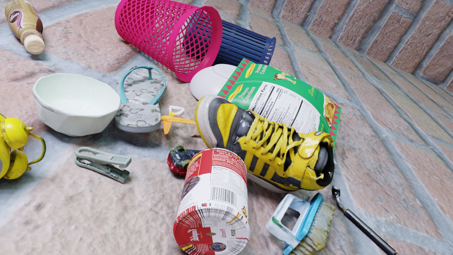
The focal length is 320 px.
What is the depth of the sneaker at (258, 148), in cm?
47.6
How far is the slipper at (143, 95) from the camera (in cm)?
59.6
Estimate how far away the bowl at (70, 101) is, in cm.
48.3
